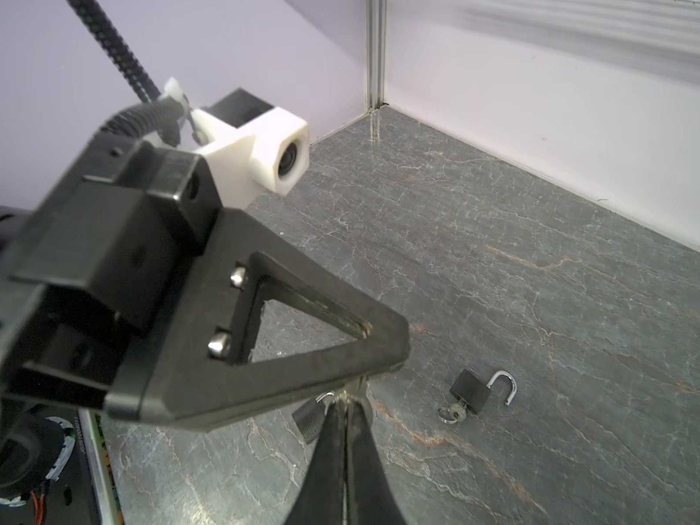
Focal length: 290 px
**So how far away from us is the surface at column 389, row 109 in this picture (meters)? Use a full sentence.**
The surface at column 389, row 109 has a depth from the camera of 0.700 meters.

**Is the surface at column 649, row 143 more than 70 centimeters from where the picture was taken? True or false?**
false

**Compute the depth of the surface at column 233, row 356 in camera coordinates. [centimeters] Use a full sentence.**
The surface at column 233, row 356 has a depth from the camera of 9.3 centimeters.

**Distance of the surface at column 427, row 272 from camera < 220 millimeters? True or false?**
false

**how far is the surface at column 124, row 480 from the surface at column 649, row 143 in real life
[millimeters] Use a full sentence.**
The straight-line distance between the surface at column 649, row 143 and the surface at column 124, row 480 is 754 millimeters.

